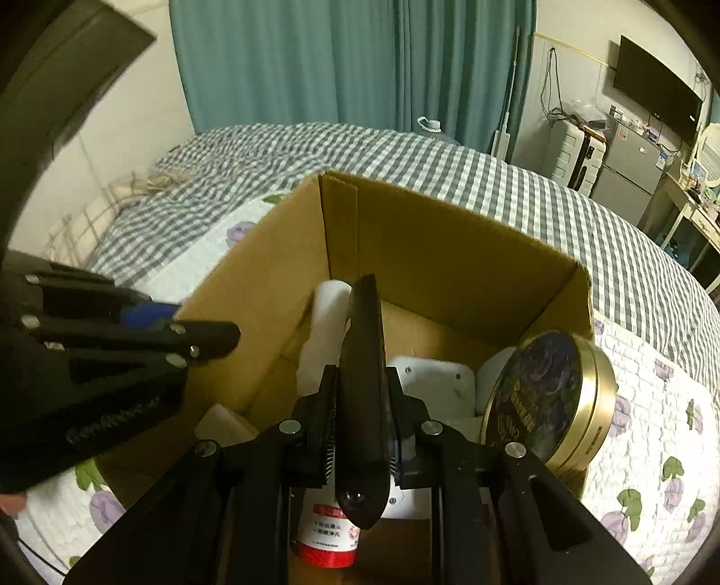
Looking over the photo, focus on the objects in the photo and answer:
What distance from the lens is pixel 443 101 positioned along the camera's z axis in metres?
1.651

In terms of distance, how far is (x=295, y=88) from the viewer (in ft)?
3.224

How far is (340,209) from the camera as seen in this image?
0.189 meters

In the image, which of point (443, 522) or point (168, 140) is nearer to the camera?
point (443, 522)

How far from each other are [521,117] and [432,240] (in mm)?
2081

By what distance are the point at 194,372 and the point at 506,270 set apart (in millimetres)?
191

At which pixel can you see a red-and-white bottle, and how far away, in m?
(326,538), 0.107 m

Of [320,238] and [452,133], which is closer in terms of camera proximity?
[320,238]

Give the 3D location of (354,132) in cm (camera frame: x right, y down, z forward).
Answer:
(-0.9, -32.6, 46.6)

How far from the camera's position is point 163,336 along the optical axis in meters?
0.082

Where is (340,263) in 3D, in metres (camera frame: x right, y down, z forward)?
(-0.016, -0.031, 0.229)

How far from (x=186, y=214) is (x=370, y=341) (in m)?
0.342

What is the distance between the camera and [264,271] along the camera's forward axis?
156mm

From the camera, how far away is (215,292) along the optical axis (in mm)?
124

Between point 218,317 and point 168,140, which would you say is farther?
point 168,140

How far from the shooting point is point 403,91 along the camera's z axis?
167.5 centimetres

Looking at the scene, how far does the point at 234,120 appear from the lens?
82.5 cm

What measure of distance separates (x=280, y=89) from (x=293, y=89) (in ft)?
0.275
